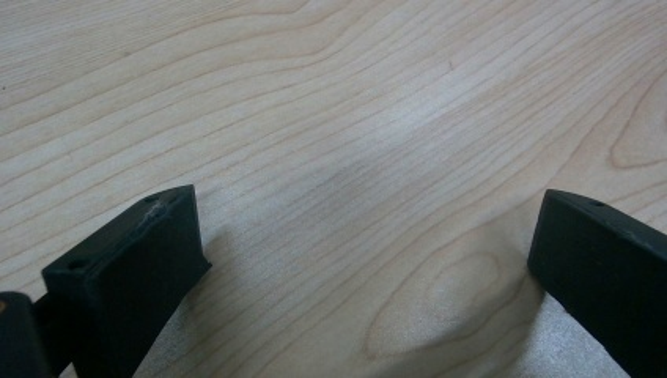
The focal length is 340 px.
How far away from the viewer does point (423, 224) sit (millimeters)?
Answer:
Depth: 100 mm.
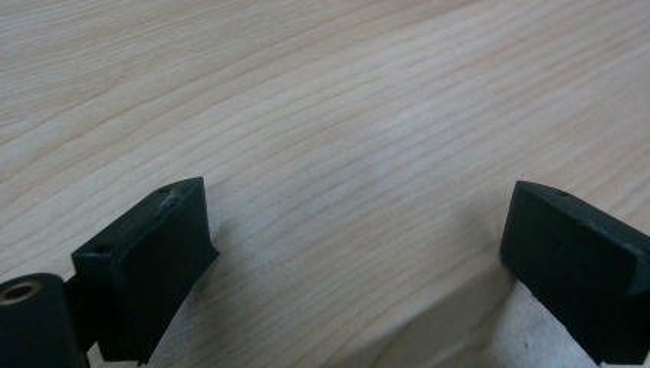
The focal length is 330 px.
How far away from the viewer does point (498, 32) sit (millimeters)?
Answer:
Depth: 138 mm.
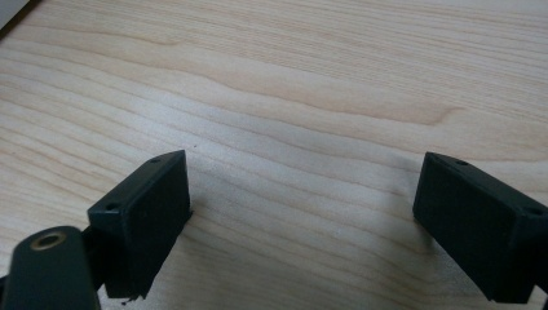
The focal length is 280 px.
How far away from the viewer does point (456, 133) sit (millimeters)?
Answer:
Depth: 114 mm.
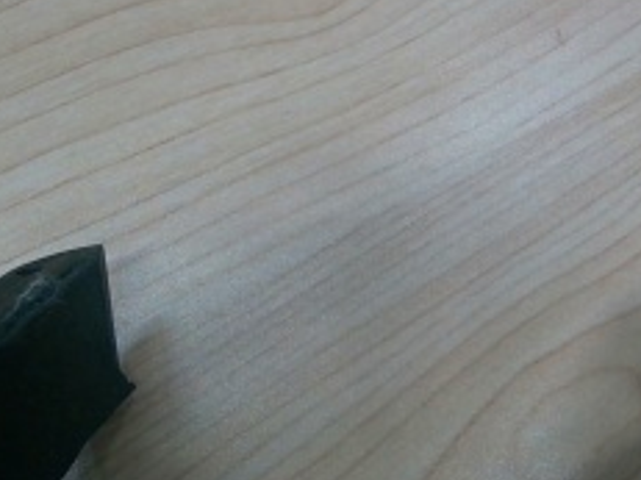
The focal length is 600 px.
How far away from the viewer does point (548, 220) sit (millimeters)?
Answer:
Depth: 106 mm.
